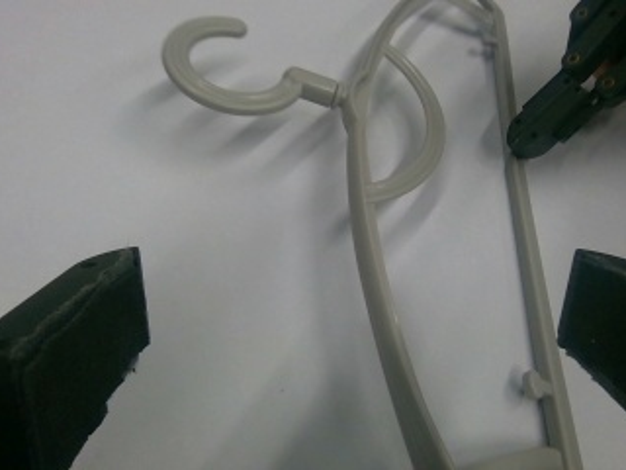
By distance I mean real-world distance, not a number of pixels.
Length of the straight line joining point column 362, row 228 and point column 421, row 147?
7 cm
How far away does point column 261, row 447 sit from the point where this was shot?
14 cm
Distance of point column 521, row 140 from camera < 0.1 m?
No
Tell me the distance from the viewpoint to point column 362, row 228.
19 cm
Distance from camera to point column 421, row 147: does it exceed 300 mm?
No
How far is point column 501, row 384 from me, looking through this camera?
16 cm
